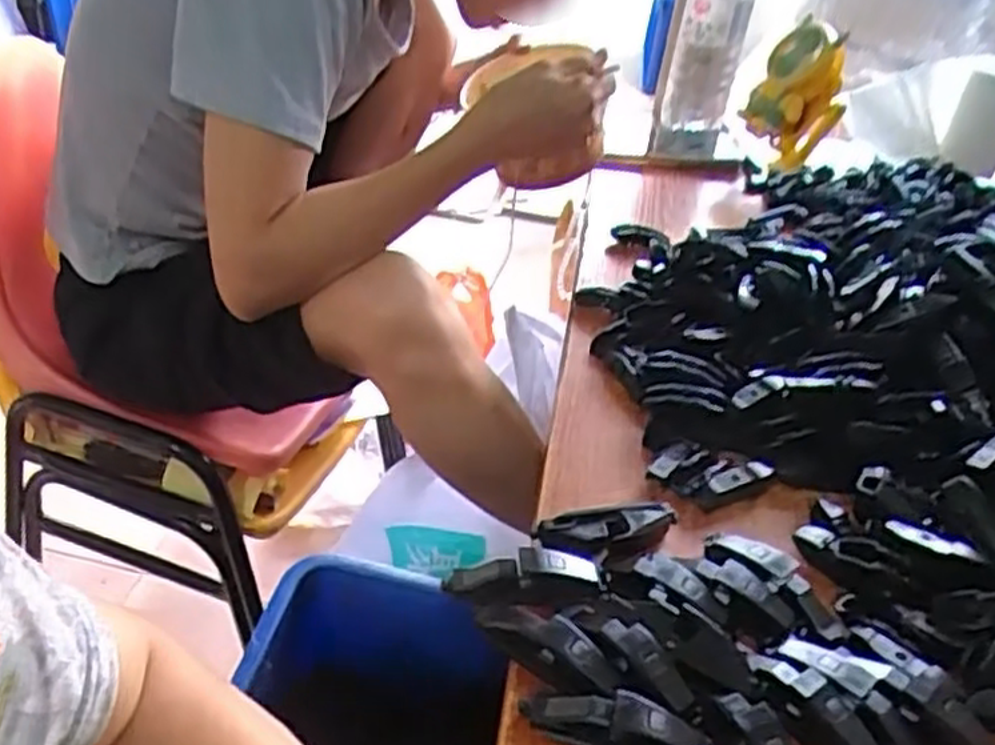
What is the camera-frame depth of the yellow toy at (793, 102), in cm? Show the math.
Edges: (844, 32), (772, 168)
Actual size across the view ~ 16.0 cm
Apparent size = sqrt((844 - 772)**2 + (168 - 32)**2) = 154 px
Focal length ~ 900 px
Distance from the camera = focal length * actual size / apparent size = 900 * 16.0 / 154 = 93.5 cm
